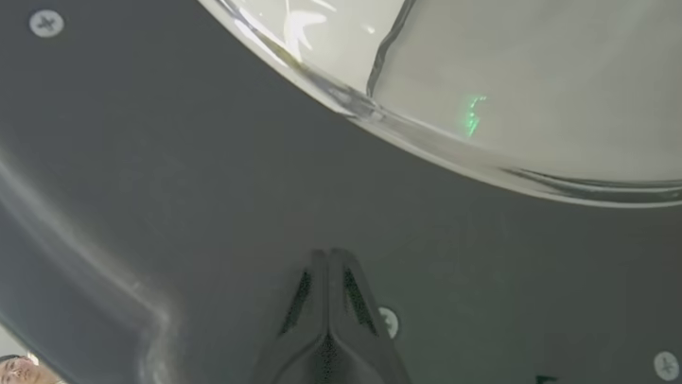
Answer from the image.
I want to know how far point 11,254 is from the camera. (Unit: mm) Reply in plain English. Point 11,254 lies at roughly 84 mm from the camera.
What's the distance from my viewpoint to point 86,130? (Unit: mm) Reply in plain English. From the lens, point 86,130 is about 93 mm away.
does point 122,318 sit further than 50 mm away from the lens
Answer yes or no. Yes
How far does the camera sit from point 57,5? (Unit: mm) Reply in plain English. By my estimate, point 57,5 is 95 mm from the camera.
